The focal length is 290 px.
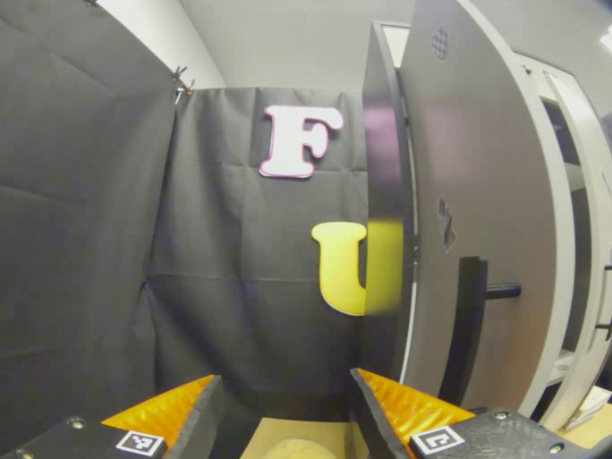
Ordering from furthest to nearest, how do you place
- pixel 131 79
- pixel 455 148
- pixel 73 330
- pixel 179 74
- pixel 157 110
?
pixel 179 74 > pixel 157 110 > pixel 131 79 > pixel 73 330 > pixel 455 148

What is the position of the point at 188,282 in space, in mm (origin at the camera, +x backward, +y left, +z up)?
(-802, 355, -183)

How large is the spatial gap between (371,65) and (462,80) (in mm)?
410

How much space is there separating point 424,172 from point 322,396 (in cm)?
81.6

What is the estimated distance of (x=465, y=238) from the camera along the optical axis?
217 millimetres

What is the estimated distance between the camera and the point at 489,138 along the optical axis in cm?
16.6

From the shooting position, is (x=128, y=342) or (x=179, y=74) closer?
(x=128, y=342)

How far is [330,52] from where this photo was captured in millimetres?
2336

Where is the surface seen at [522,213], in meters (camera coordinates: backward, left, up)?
(-0.134, -0.129, 0.011)

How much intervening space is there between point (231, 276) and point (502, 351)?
0.773 metres

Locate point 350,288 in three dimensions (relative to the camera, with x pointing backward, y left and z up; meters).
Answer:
(-0.794, -0.128, -0.191)

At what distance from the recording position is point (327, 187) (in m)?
0.918

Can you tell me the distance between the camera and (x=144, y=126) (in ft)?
2.630

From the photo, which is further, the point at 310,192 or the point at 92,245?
the point at 310,192

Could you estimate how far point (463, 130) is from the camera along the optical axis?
0.682ft

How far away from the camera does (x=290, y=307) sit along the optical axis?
807mm

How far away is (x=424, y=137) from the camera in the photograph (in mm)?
320

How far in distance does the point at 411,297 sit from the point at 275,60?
306.0 cm

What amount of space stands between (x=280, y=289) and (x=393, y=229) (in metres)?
0.497

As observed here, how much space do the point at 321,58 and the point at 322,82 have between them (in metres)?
0.450

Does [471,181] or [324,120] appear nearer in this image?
[471,181]

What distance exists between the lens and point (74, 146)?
0.514 meters

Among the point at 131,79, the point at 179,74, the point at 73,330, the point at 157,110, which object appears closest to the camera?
the point at 73,330
